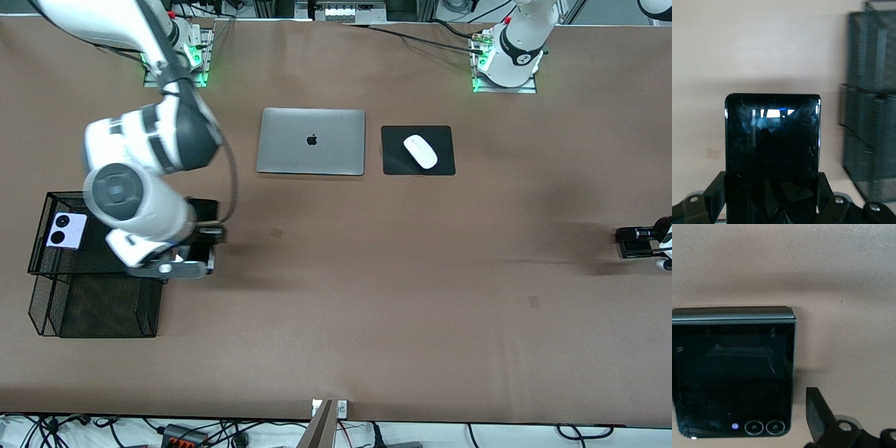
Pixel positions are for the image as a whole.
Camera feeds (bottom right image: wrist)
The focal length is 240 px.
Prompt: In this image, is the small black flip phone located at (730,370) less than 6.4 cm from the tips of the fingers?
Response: Yes.

